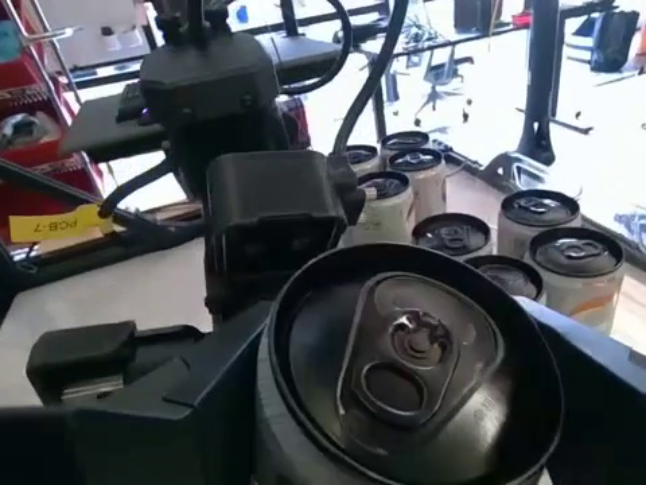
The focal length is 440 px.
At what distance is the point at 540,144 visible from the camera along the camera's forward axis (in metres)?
2.67

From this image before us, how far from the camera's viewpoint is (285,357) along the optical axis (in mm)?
79

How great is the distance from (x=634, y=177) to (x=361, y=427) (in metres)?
2.73

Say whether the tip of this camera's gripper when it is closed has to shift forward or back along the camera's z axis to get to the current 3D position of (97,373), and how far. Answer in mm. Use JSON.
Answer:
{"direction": "forward", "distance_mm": 52}

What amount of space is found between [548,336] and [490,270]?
192 mm

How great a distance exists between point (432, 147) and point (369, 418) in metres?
0.46

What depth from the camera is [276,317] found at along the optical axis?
0.08 meters

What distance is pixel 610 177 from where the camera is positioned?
2.25 m

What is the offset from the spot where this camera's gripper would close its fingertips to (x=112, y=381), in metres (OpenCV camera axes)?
(-0.094, 0.032, 0.055)

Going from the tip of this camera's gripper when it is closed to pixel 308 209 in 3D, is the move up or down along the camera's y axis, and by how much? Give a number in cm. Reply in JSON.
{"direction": "up", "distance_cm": 3.1}

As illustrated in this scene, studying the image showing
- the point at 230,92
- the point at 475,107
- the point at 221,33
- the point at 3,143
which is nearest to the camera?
the point at 230,92

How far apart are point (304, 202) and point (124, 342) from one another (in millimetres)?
83

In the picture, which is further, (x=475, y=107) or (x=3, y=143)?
(x=475, y=107)

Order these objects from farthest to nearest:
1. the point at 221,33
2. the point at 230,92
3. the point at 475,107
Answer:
the point at 475,107, the point at 221,33, the point at 230,92

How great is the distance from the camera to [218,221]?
0.16m

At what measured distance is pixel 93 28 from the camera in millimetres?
3028

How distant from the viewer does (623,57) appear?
359.4cm

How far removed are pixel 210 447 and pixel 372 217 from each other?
332 mm

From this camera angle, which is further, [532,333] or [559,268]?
[559,268]

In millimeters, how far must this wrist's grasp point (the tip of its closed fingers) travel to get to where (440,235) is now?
216

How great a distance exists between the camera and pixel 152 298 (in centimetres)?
59.2

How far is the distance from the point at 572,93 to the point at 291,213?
4072mm

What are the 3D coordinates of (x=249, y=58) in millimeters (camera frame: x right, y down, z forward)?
(-34, -85, 204)

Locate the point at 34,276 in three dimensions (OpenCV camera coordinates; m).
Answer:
(-0.428, 0.051, 0.672)

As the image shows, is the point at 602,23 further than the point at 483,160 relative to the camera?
Yes

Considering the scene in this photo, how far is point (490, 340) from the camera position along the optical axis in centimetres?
8.3

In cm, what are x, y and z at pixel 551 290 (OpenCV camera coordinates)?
(13.9, 2.9, 25.5)
